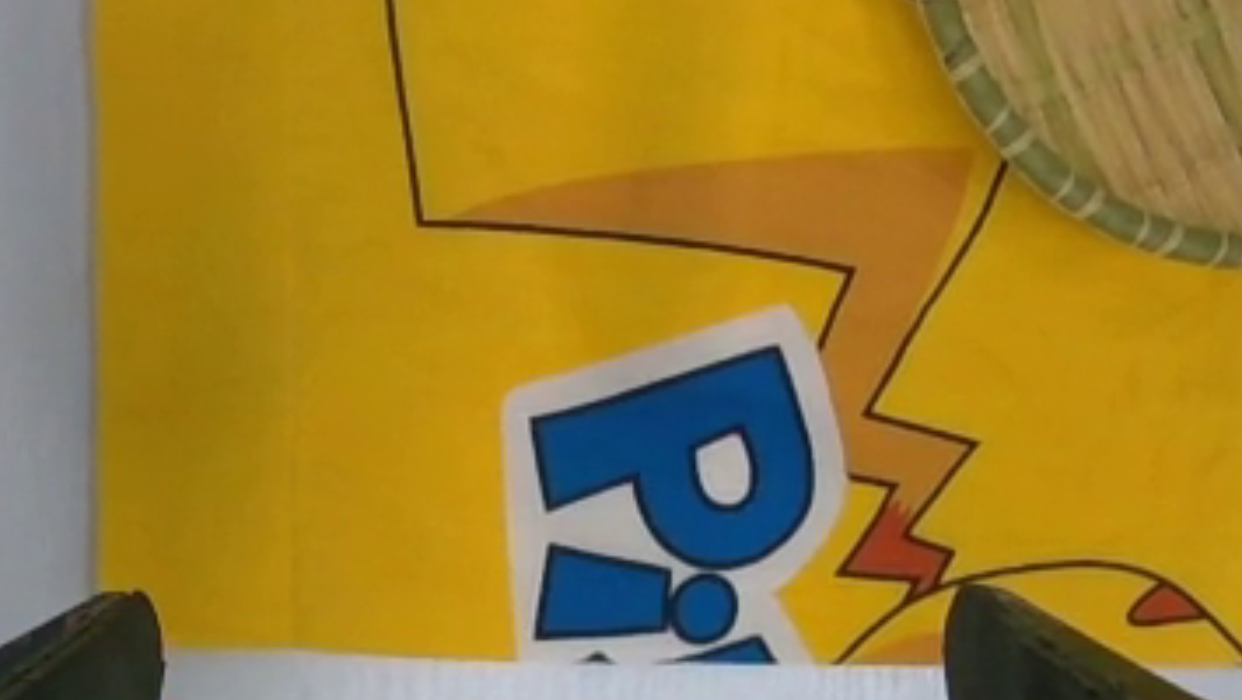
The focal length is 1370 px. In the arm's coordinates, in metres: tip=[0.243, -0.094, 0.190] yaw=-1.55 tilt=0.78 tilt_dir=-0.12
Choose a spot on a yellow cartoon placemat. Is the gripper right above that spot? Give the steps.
Yellow cartoon placemat: at (586, 295)
Going straight down, the gripper lands at: (451, 453)
Gap right in the picture ≈ 0.032 m
Gap up in the picture ≈ 0.036 m
Picture right, in the arm's axes = (cos(yaw), sin(yaw)) = (cos(-1.55), sin(-1.55)) = (0.021, -1.000)
Picture up, in the arm's axes = (-sin(yaw), cos(yaw)) = (1.000, 0.021)
Move = gap right × picture right + gap up × picture up = 0.032 × (0.021, -1.000) + 0.036 × (1.000, 0.021) = (0.037, -0.031) m
Goal = tip + move = (0.243, -0.094) + (0.037, -0.031) = (0.280, -0.125) m
Length of the move = √(0.037² + (-0.031)²) = 0.048 m
Lined up (within 0.02 m)? 0.048 ≥ 0.02, so no
